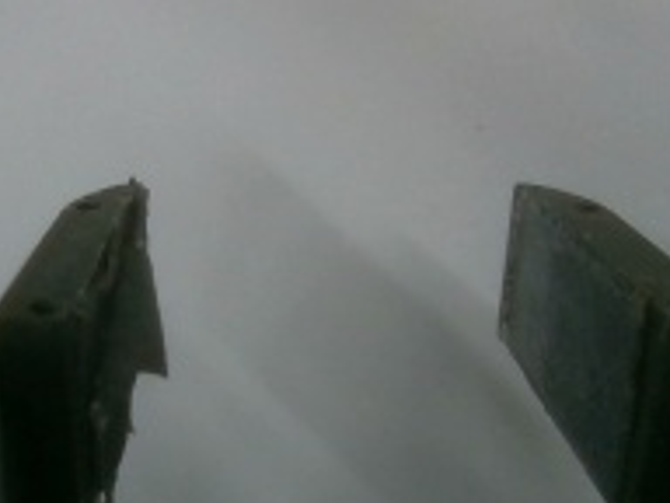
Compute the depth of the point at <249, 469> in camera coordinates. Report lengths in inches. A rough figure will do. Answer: About 5 in.
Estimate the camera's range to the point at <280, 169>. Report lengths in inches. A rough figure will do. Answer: Estimated at 6 in.
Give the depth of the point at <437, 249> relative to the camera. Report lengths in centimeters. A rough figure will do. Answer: Depth: 14 cm.
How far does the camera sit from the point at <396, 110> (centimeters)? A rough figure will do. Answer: It's roughly 15 cm from the lens.
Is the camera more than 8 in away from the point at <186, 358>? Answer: no
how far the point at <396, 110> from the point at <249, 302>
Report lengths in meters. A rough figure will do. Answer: Roughly 0.05 m.
